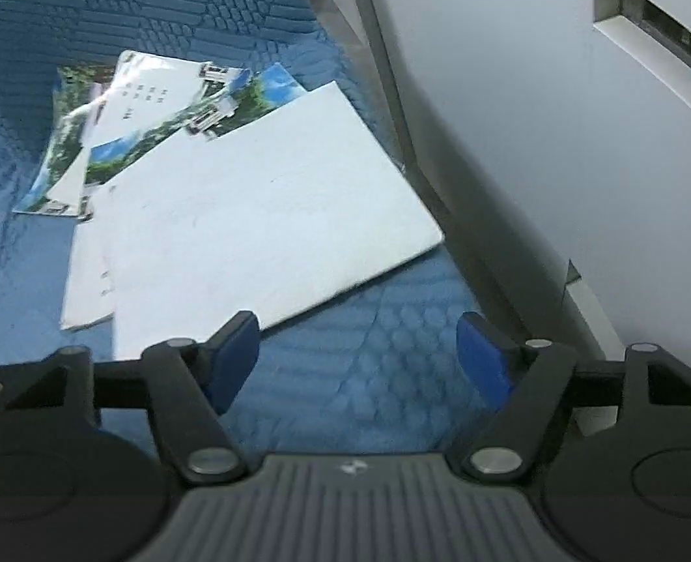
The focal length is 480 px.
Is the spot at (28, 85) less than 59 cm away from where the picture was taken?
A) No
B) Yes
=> B
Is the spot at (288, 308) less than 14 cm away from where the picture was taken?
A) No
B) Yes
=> A
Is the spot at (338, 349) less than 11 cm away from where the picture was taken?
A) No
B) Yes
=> A
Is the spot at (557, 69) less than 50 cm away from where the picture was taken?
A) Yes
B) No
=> A
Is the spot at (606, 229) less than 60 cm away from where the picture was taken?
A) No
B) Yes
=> B
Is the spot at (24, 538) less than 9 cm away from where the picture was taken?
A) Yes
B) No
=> A
